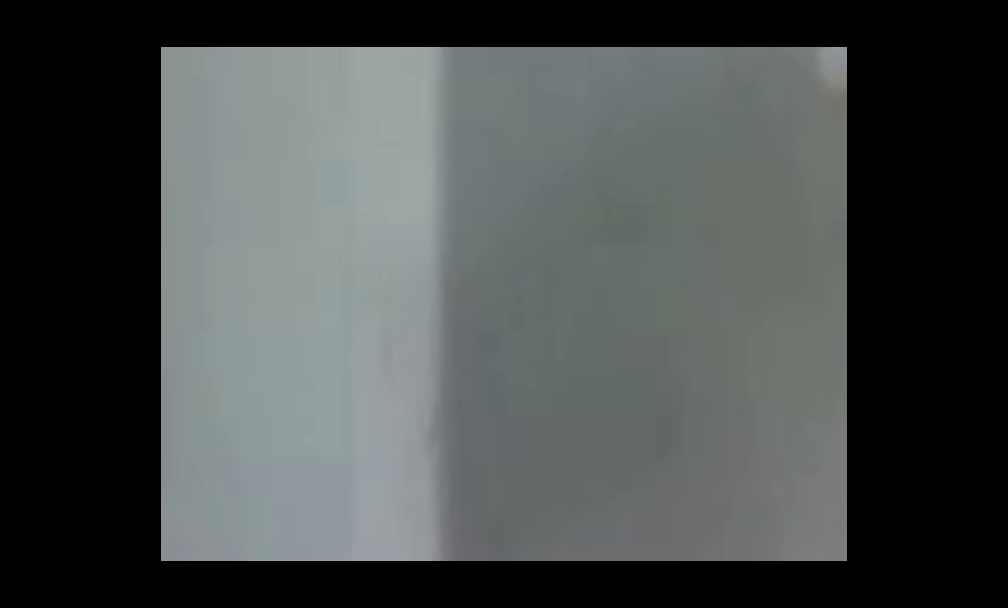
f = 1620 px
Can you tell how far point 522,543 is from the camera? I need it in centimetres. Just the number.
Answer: 12.1
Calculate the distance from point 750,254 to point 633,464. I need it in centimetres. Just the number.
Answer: 1.9
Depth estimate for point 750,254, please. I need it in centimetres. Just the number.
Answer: 12.7
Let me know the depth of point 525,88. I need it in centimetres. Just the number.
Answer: 11.4
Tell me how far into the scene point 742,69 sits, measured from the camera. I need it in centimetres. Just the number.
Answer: 12.3
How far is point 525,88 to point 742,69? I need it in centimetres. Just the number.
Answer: 1.9
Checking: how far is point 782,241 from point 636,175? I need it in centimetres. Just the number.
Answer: 1.5
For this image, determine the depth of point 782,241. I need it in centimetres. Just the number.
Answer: 12.9
